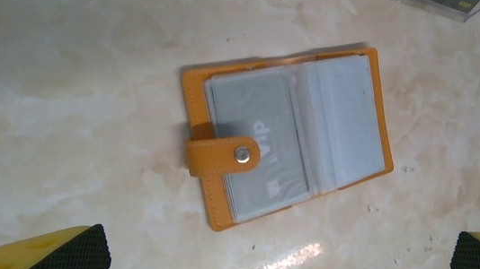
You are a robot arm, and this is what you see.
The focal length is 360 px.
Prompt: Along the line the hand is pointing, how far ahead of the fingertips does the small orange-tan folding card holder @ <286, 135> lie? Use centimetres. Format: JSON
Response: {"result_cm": 14.3}

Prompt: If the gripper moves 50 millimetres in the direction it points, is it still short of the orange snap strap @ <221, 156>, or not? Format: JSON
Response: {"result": true}

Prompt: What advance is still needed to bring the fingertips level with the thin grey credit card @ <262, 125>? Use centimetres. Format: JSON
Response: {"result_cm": 13.9}

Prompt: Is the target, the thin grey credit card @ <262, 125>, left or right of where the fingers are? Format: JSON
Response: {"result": "left"}

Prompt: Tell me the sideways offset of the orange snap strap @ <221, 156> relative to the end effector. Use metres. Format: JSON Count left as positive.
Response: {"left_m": 0.035}

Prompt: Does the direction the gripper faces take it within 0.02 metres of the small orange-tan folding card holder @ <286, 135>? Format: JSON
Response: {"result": false}

